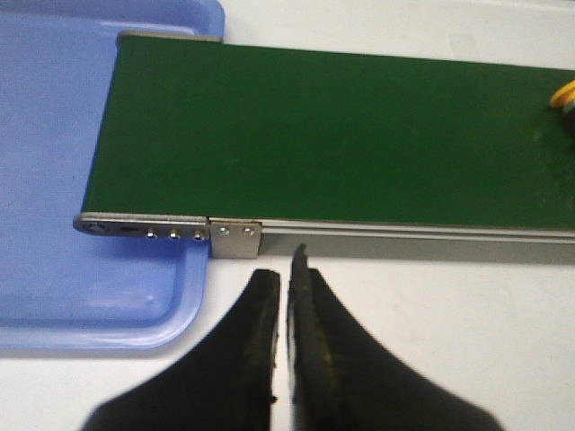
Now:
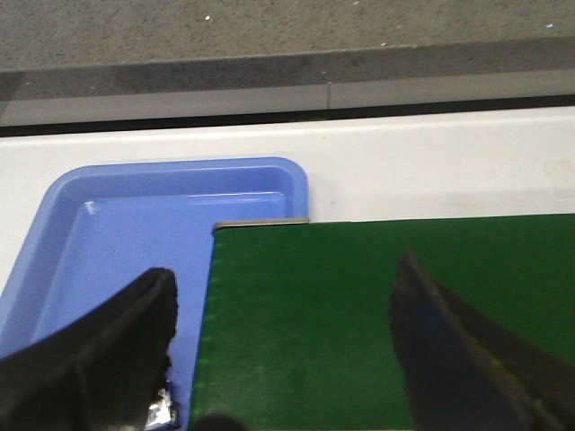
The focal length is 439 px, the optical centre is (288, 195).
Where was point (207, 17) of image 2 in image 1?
out of view
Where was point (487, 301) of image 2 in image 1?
[375, 124]
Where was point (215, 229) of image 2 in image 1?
[120, 37]
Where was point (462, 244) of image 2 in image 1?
[362, 77]
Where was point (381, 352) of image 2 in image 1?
[275, 156]
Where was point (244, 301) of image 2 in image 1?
[147, 104]
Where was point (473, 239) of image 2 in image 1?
[372, 73]
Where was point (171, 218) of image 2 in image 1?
[75, 39]
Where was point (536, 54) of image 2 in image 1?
out of view
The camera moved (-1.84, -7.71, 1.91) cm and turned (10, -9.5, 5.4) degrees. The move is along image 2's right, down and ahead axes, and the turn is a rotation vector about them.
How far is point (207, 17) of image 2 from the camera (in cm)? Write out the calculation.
Match in image 1: out of view, so can't triangulate
Depth by eye ≈ 48.9 cm
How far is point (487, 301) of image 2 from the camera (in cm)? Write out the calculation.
Match in image 1: (375, 124)
Lens distortion: small
With the camera's turn undone = (375, 124) rotated by (-10, 9.5, -5.4) degrees = (448, 188)
Parallax in y = 188 − 301 = -113 px
Pixels from centre = 188 − 195 = -7 px
Depth = (focal length × move down − pixels from centre × move ahead) ÷ parallax = (439 × (-7.71) − (-7) × 1.91) ÷ (-113) = (-3384.69 − (-13.37)) ÷ (-113) = -3371.32 ÷ (-113) = 29.8 cm
